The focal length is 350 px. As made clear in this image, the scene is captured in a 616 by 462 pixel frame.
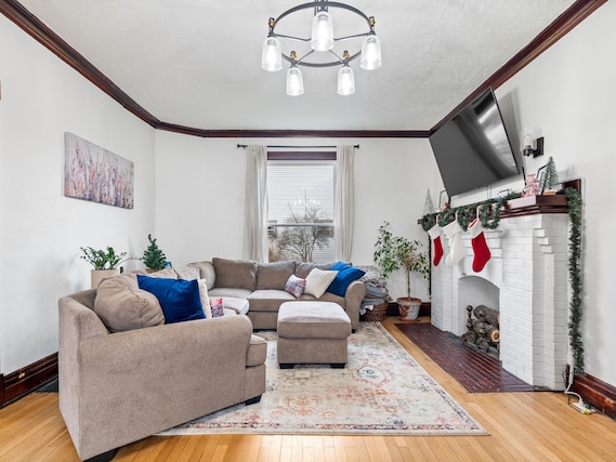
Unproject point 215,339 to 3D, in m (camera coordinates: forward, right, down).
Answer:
(2.11, -0.55, 0.65)

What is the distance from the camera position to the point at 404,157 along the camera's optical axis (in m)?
5.33

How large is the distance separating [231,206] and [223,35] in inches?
110

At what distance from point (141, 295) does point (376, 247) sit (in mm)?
3831

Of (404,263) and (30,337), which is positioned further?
(404,263)

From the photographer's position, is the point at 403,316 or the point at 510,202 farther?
the point at 403,316

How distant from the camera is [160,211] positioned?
16.6 ft

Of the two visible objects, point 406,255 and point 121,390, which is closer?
point 121,390

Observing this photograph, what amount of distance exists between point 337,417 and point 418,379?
3.08 ft

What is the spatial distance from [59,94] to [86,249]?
138cm

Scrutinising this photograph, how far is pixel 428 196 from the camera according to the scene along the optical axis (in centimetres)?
519

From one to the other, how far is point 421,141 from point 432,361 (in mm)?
3314

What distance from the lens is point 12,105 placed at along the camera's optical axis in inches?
96.6

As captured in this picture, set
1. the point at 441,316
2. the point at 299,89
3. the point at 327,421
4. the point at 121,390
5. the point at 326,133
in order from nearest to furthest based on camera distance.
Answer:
the point at 121,390, the point at 327,421, the point at 299,89, the point at 441,316, the point at 326,133

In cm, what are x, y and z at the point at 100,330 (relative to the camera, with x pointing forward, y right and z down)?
(179, -107, 51)

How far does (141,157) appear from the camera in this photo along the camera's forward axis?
180 inches

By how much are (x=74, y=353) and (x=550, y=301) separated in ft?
10.3

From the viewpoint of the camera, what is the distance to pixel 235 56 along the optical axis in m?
3.10

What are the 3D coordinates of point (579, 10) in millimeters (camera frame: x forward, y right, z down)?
(2474, 1865, -1517)

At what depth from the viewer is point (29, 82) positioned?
2615 millimetres

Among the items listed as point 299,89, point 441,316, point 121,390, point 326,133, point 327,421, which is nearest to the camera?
point 121,390

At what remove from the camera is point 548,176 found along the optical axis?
2779mm

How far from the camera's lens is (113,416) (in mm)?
1777
